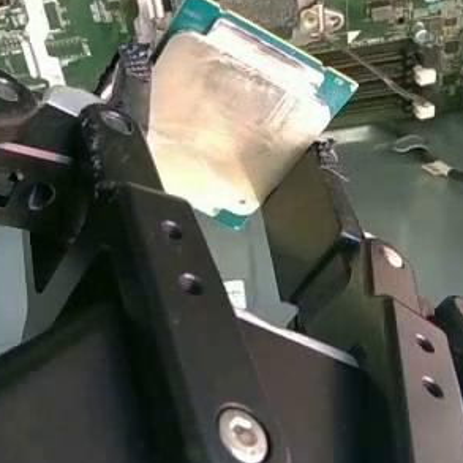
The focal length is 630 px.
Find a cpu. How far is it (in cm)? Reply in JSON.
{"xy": [239, 97], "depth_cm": 14.2}
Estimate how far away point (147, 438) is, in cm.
6.4
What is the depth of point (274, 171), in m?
0.15
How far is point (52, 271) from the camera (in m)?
0.11
